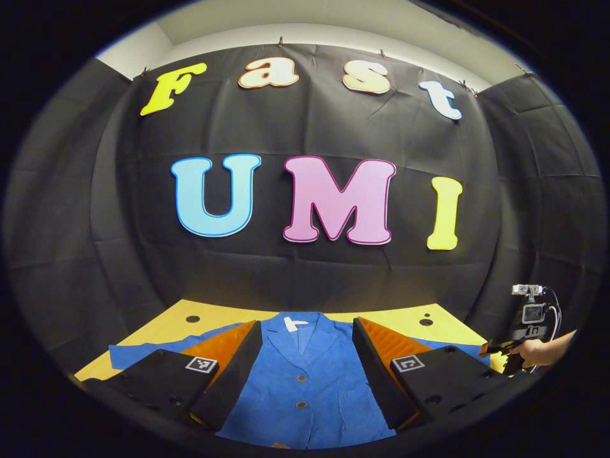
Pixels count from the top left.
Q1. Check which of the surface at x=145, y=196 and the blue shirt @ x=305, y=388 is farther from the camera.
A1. The surface at x=145, y=196 sits farther back.

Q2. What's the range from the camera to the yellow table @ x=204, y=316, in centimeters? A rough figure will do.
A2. Approximately 61 centimeters.

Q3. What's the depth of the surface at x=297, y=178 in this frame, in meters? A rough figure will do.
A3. Looks like 0.60 meters.

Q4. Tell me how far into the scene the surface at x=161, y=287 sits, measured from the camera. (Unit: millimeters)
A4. Estimated at 709 millimeters.

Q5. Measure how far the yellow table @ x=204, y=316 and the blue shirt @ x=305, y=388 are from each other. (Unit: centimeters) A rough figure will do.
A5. Roughly 49 centimeters.

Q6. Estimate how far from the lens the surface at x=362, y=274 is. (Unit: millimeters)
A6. Roughly 655 millimeters from the viewpoint.

